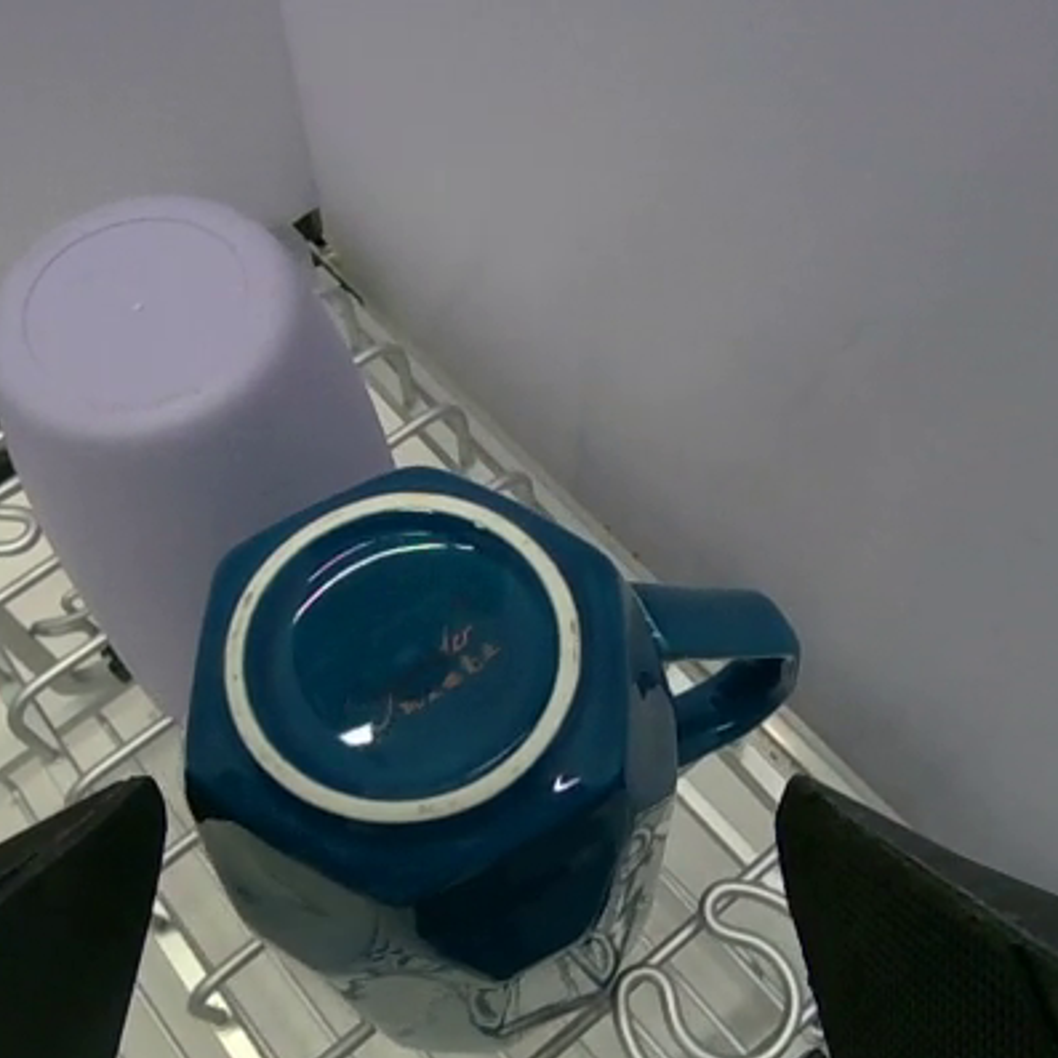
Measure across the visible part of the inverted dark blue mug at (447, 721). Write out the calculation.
Actual size ≈ 7.3 cm
Edge pixels: (301, 964), (564, 528)
Apparent size = √((564 − 301)² + (964 − 528)²) = 509 px
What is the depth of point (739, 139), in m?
0.346
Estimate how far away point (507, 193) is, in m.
0.475
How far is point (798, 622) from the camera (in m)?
0.489
